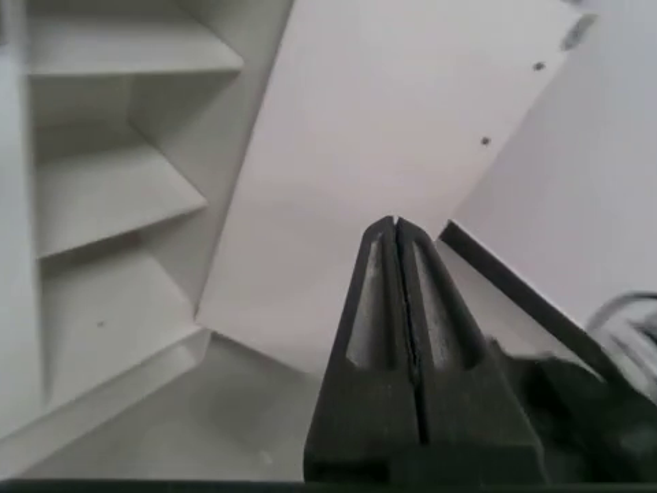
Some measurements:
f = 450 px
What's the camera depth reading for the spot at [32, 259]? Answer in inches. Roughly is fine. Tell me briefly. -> It's about 11 inches away.
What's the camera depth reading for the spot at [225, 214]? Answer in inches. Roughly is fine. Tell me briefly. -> It's about 16 inches away.
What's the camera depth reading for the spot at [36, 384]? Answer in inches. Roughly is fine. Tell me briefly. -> It's about 14 inches away.
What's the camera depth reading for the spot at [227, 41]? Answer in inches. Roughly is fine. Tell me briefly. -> It's about 14 inches away.
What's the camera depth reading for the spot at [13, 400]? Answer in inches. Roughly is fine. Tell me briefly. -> It's about 13 inches away.
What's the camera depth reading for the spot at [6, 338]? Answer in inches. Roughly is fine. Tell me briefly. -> It's about 12 inches away.
